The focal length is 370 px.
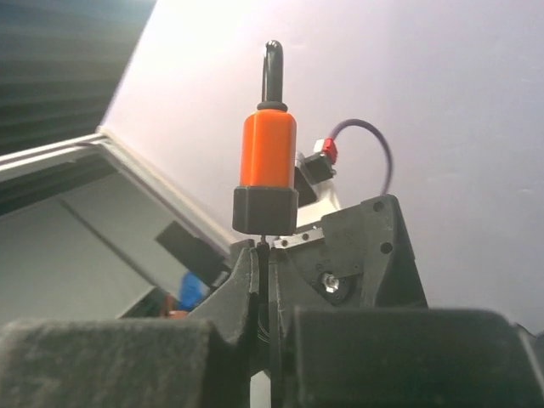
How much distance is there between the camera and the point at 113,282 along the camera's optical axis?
281.2 centimetres

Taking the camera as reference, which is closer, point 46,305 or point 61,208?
point 46,305

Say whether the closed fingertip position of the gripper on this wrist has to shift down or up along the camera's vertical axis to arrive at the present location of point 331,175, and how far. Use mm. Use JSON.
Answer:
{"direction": "up", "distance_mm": 43}

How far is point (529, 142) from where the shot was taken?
58.7 centimetres

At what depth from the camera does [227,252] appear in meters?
0.806

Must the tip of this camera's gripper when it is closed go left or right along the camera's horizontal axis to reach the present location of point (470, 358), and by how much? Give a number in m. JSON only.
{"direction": "right", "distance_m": 0.025}

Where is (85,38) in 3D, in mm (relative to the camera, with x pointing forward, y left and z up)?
(2242, 1141, 1010)

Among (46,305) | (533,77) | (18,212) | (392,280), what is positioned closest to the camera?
(392,280)

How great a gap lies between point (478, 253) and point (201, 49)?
64.7 cm

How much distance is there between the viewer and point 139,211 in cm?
347.0

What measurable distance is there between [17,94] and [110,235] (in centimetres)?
134.4

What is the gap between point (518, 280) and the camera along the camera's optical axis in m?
0.668

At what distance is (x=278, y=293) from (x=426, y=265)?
2.290 ft

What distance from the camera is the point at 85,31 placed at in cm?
220.9

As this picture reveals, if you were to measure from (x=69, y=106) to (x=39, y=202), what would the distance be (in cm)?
88.6

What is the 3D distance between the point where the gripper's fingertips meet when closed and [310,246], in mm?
159

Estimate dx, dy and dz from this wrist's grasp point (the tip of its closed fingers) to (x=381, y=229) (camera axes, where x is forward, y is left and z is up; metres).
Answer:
(0.100, -0.082, 0.002)

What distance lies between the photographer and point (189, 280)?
296.2 cm

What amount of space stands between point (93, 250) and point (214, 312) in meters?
3.174

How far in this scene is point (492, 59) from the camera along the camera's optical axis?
1.856 ft

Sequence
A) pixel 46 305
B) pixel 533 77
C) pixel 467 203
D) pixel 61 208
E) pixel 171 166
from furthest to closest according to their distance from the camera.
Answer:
pixel 61 208 > pixel 46 305 > pixel 171 166 > pixel 467 203 > pixel 533 77

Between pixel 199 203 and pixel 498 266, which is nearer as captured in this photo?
pixel 498 266

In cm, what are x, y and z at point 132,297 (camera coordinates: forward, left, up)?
(281.8, 107.7, -72.3)

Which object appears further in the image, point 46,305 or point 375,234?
point 46,305

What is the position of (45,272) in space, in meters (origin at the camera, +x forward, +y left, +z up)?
(2.538, 1.577, -0.477)

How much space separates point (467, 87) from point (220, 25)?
1.451 ft

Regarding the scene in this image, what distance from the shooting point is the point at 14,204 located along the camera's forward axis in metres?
2.703
